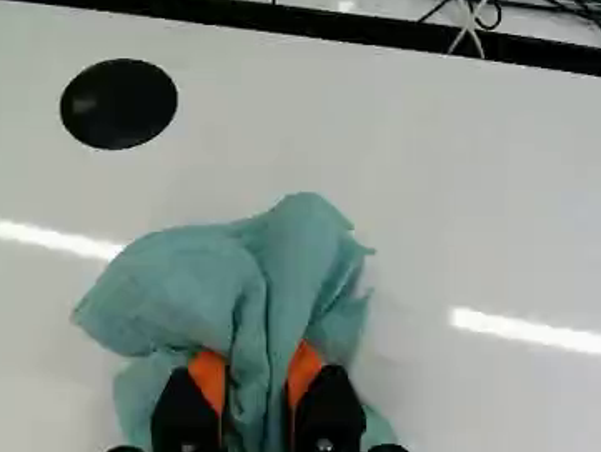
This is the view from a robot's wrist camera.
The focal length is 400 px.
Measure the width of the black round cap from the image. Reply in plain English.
8.7 cm or so.
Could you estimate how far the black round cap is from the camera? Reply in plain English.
It's about 29.7 cm away.
